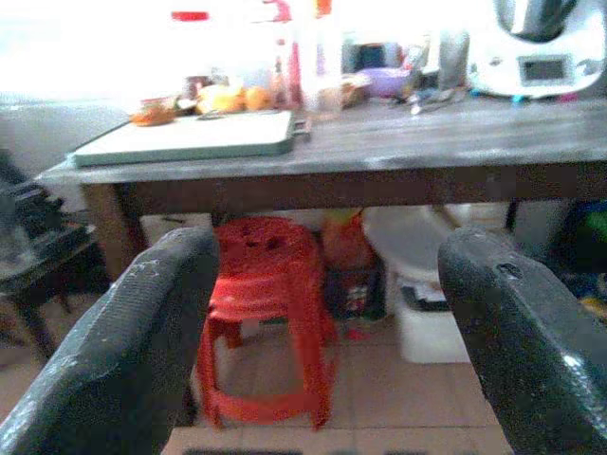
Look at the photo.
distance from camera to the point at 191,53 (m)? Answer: I'd say 1.08m.
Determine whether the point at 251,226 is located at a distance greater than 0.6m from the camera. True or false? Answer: True.
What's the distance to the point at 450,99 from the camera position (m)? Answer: The depth is 0.94m.
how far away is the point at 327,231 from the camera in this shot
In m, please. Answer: Depth: 1.20m.
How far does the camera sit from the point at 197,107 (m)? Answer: The depth is 0.93m.
